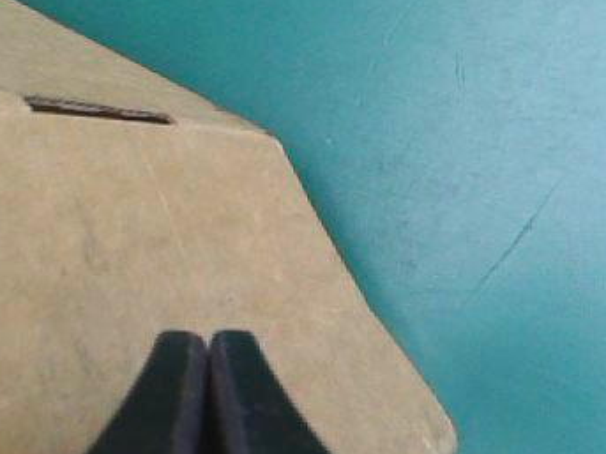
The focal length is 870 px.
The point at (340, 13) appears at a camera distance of 30.3 cm.
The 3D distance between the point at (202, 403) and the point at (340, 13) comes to 22.5 cm.
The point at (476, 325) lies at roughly 28.2 cm from the camera.
